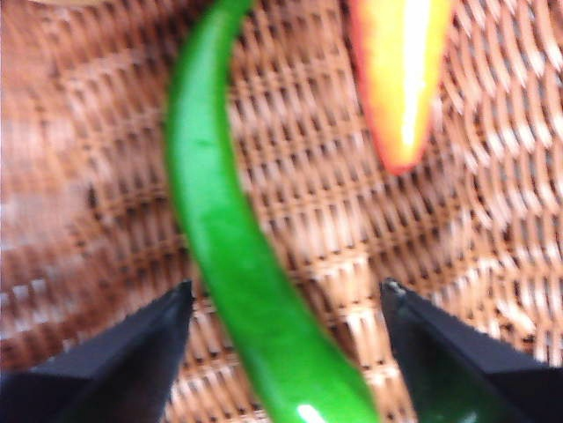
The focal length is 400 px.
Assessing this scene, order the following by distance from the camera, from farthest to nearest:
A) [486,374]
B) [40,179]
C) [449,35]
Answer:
[449,35]
[40,179]
[486,374]

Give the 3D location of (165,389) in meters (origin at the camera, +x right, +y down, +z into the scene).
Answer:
(-0.033, 0.048, 0.109)

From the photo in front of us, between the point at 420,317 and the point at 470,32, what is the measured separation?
0.101m

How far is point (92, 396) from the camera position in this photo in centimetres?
7.6

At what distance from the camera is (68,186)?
13.0 cm

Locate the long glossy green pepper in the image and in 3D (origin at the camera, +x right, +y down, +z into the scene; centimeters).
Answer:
(231, 263), at (-1.6, 1.5, 11.5)

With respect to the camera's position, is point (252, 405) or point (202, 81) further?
point (252, 405)

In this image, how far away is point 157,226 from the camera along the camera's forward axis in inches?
5.59

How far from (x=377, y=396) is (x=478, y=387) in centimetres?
7.7

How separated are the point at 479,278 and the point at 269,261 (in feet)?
0.271

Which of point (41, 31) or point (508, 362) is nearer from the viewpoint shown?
point (508, 362)

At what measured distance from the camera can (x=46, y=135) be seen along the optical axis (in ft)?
0.410

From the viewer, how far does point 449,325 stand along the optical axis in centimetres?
9.7

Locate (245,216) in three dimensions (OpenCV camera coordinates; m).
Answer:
(-0.013, 0.001, 0.118)

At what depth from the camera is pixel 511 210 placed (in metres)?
0.141

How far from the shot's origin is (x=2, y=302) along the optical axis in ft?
0.346

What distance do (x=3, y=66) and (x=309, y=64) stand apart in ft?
0.317

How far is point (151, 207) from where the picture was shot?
14.2cm
